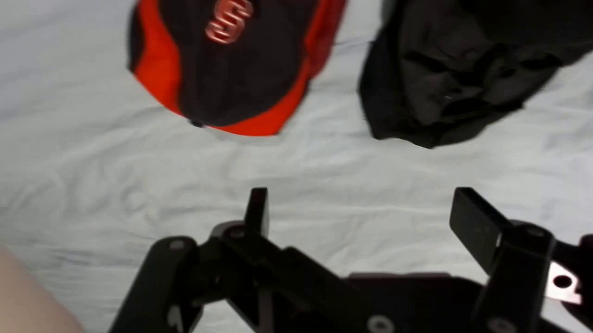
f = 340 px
Q: Need the farther of the surface at (371, 321) and the surface at (502, 219) from the camera.
A) the surface at (371, 321) B) the surface at (502, 219)
A: B)
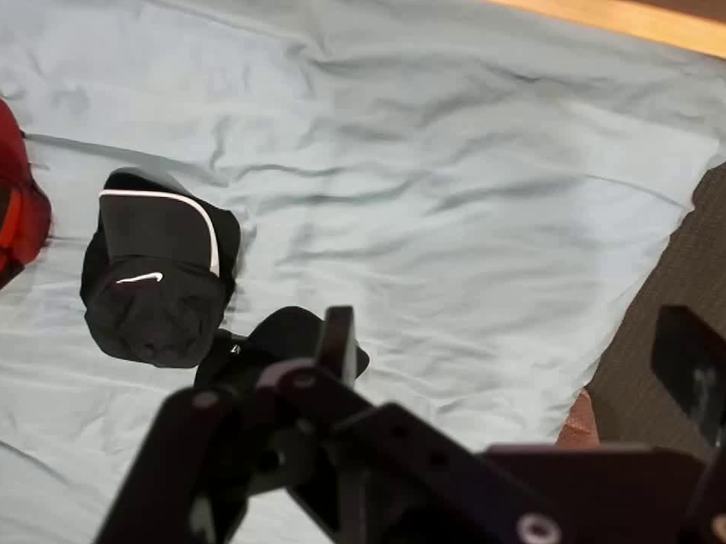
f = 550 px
Q: Need the farther of the surface at (172, 499) and the surface at (322, 47) from the camera.
A) the surface at (322, 47) B) the surface at (172, 499)
A: A)
